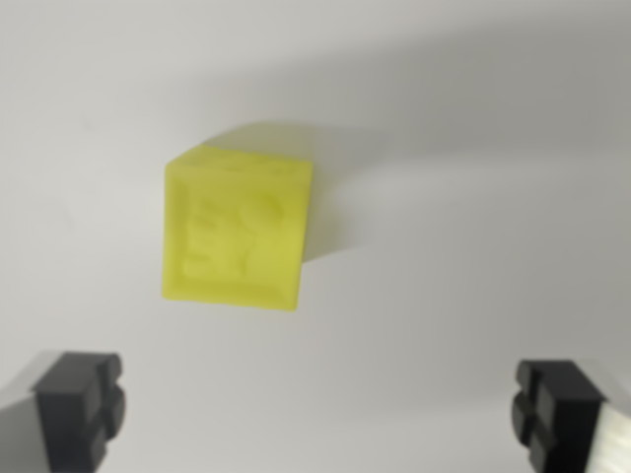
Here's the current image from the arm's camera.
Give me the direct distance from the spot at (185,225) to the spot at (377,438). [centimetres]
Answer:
16.6
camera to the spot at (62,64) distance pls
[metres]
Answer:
0.222
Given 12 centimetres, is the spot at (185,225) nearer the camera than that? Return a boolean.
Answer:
false
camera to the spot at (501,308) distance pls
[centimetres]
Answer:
25.5
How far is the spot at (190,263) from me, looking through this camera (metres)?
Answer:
0.196
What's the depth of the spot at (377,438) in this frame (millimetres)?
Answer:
278
